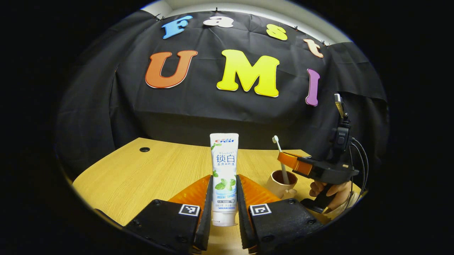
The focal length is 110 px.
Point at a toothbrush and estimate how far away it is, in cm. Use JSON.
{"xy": [284, 174], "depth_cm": 21.7}
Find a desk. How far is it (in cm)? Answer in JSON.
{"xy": [142, 173], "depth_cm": 26.6}
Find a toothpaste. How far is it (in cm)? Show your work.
Position in the image: (223, 176)
Edges: (212, 180), (236, 180)
Size in the image = 236 − 212 = 24 px
Physical size ≈ 2.7 cm
Distance from the camera = focal length × physical size ÷ size in the image = 110 × 2.7 ÷ 24 = 12.4 cm
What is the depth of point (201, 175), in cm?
34.0
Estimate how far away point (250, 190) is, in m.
0.10
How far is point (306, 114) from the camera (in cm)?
59.0
